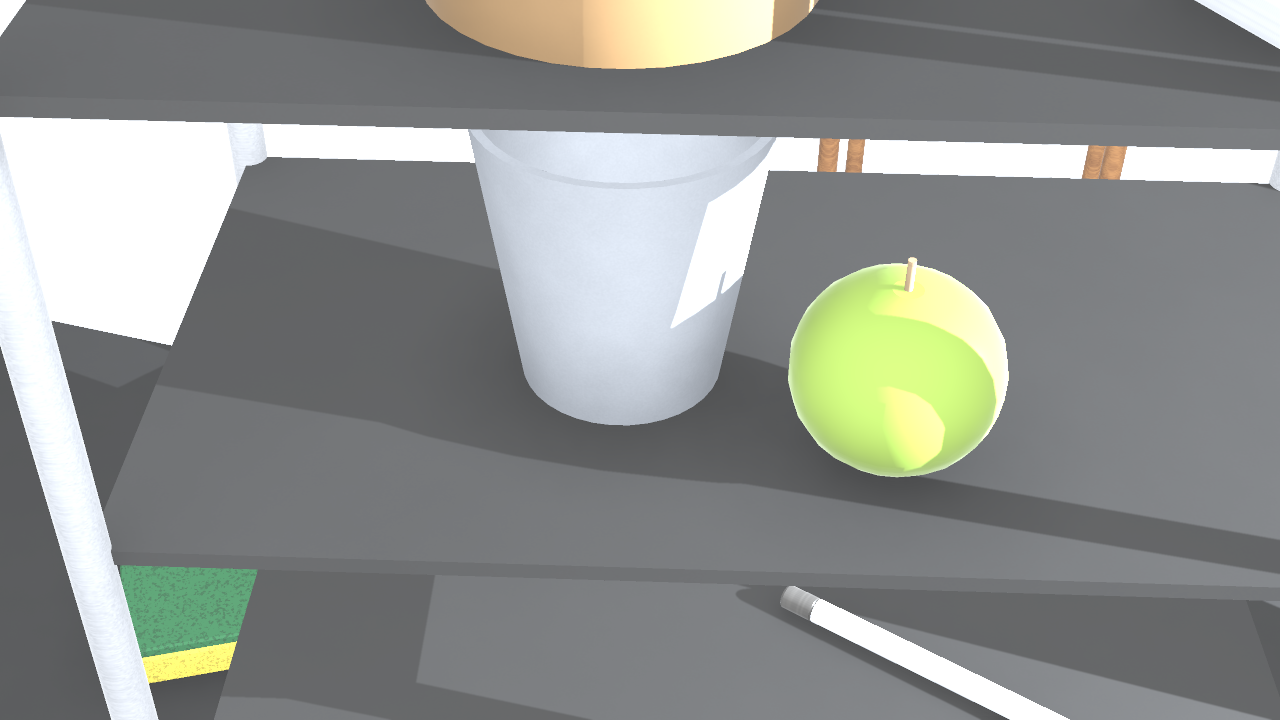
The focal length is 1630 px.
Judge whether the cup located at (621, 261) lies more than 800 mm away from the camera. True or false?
False.
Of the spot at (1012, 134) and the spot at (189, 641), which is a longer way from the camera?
The spot at (189, 641).
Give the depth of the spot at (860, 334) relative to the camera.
455 mm.
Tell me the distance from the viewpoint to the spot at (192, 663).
799 mm.
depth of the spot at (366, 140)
2836 mm.
